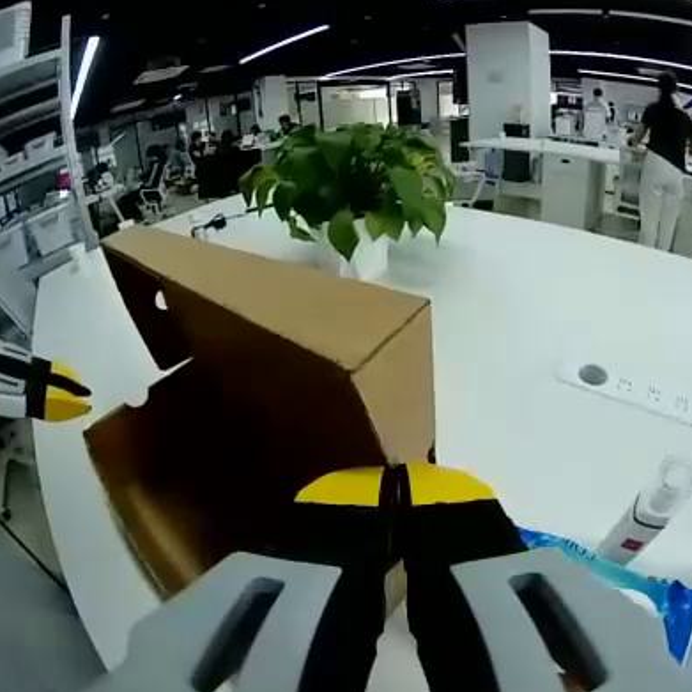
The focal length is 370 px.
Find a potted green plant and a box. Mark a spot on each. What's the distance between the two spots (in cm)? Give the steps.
Potted green plant: pixel (351, 186), depth ~ 56.2 cm
Box: pixel (206, 446), depth ~ 34.6 cm
Offset in the image plane ~ 36.3 cm
Depth offset = 56.2 - 34.6 = 21.6 cm
Total distance = sqrt(offset in the image plane**2 + depth offset**2) = sqrt(36.3**2 + 21.6**2) = 42.2 cm
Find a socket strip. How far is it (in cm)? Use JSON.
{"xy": [638, 393], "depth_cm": 37.9}
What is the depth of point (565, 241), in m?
0.825
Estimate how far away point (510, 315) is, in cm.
55.9
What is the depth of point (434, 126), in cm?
573.2
